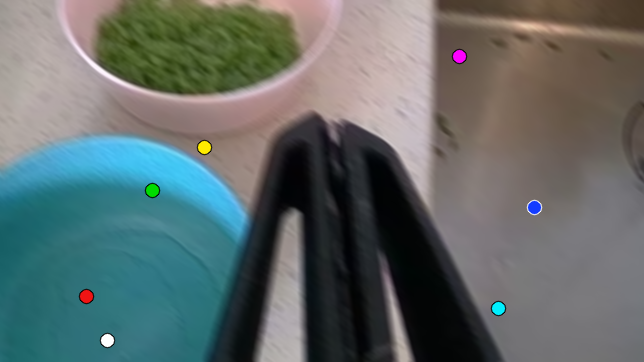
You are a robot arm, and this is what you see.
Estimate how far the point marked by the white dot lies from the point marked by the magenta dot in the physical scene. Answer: 34.1 centimetres.
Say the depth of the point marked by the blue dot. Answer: 50.2 centimetres.
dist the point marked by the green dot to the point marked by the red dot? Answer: 4.8 centimetres.
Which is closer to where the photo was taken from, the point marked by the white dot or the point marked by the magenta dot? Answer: The point marked by the white dot.
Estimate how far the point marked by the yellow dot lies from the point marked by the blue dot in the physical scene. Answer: 24.1 centimetres.
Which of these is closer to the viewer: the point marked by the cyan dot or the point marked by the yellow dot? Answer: The point marked by the yellow dot.
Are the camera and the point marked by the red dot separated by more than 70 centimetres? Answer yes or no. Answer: No.
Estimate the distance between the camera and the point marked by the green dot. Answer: 30.0 centimetres.
